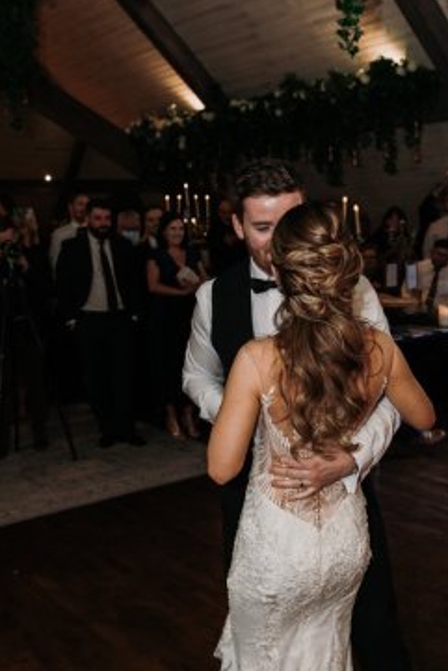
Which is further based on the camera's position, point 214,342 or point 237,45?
point 237,45

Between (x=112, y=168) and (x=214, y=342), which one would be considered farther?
(x=112, y=168)

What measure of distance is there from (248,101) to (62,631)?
311 inches

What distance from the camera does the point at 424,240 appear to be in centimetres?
940

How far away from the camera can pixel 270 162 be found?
213cm

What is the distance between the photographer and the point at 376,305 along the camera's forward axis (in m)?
2.01

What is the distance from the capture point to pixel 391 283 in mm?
6873

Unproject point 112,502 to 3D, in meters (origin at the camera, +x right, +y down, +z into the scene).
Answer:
(-0.64, 0.97, 4.90)

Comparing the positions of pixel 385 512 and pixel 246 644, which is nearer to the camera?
pixel 246 644

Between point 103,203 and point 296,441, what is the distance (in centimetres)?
425

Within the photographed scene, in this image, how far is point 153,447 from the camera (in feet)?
19.7

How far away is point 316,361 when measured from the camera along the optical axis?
1.60 metres

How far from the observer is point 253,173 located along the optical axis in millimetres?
2090

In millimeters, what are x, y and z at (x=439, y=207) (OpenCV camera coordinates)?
(2418, -1434, 9538)

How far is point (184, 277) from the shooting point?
20.3ft

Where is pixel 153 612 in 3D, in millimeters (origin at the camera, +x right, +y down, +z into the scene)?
(-294, 1149, 3490)

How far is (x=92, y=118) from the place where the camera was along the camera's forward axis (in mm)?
12358

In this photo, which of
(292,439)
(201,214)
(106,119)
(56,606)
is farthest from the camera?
(106,119)

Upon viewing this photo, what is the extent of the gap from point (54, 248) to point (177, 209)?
70.8 inches

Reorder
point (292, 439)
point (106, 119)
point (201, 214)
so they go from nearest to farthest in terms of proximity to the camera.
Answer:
point (292, 439) → point (201, 214) → point (106, 119)

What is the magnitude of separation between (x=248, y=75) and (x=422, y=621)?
8.53m

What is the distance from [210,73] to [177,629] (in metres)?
8.90

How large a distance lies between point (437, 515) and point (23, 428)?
3.56 meters
